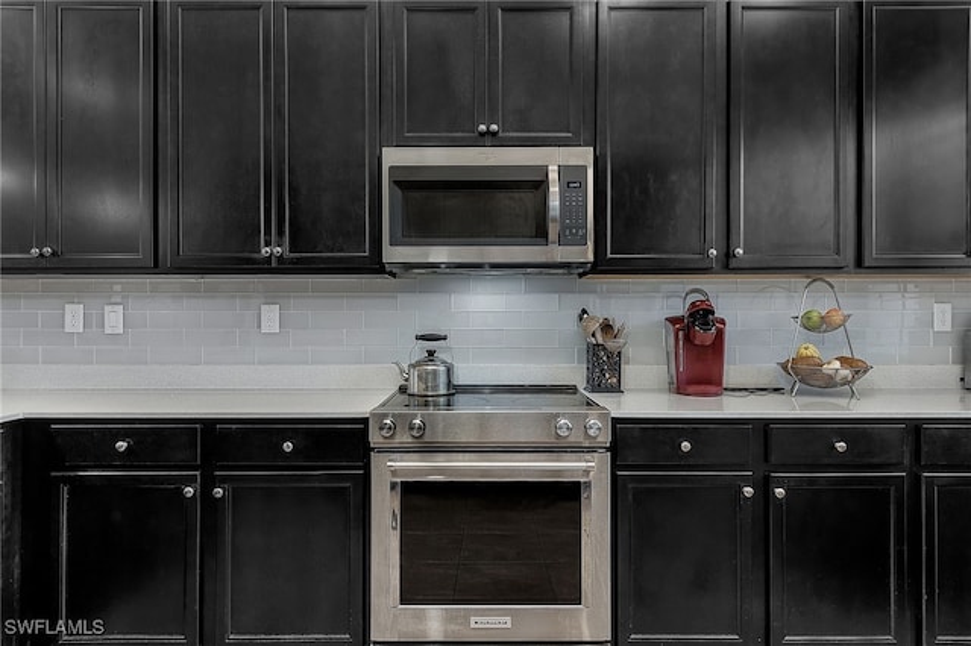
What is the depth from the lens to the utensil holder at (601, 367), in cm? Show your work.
Edge pixels: (602, 343), (602, 393)
Physical size parallel to the image plane ≈ 19.6 cm
Apparent size = 393 - 343 = 50 px
Focal length ≈ 650 px
Distance from the camera = focal length · physical size / apparent size = 650 · 19.6 / 50 = 254.8 cm
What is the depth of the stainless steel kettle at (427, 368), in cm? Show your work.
Edge pixels: (425, 332), (425, 397)
Physical size parallel to the image plane ≈ 24.1 cm
Apparent size = 397 - 332 = 65 px
Distance from the camera = focal length · physical size / apparent size = 650 · 24.1 / 65 = 241.0 cm
